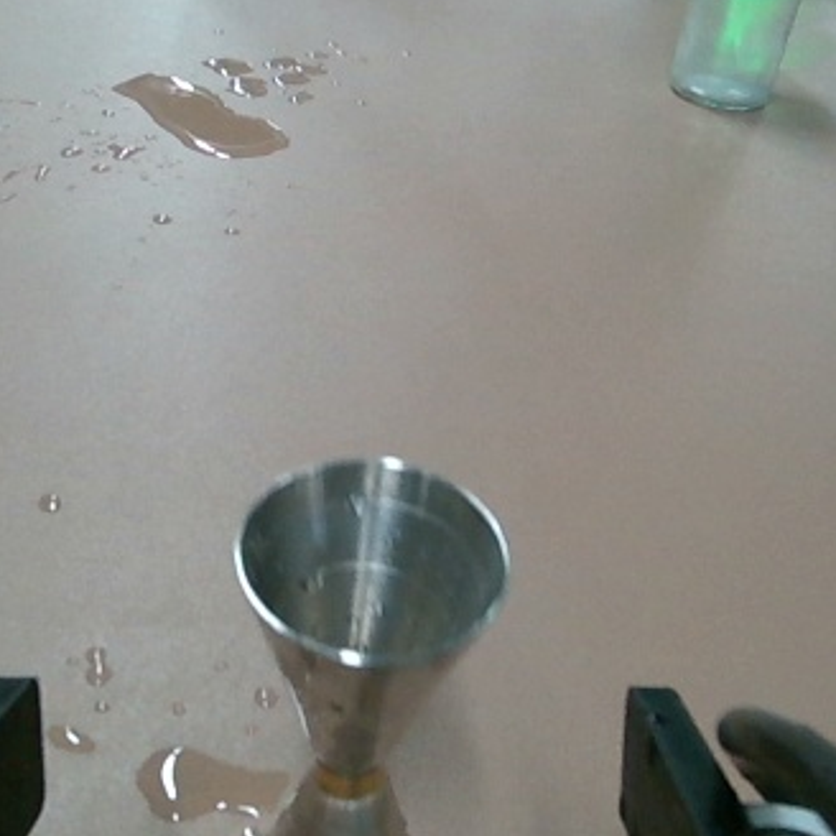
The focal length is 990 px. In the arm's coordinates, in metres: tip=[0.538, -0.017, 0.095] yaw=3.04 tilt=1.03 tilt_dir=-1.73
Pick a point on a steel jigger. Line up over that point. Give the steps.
Steel jigger: at (360, 694)
Going straight down, the gripper lands at: (333, 735)
Error right in the picture ~ 0.004 m
Error up in the picture ~ 0.003 m
Picture right, in the arm's axes = (cos(yaw), sin(yaw)) = (cos(3.04), sin(3.04)) = (-0.995, 0.101)
Picture up, in the arm's axes = (-sin(yaw), cos(yaw)) = (-0.101, -0.995)
Move = error right * picture right + error up * picture up = 0.004 * (-0.995, 0.101) + 0.003 * (-0.101, -0.995) = (-0.004, -0.003) m
Target = tip + move = (0.538, -0.017) + (-0.004, -0.003) = (0.534, -0.020) m
Distance to move = sqrt((-0.004)**2 + (-0.003)**2) = 0.005 m
Lined up before moving (within 0.02 m)? 0.005 < 0.02, so yes
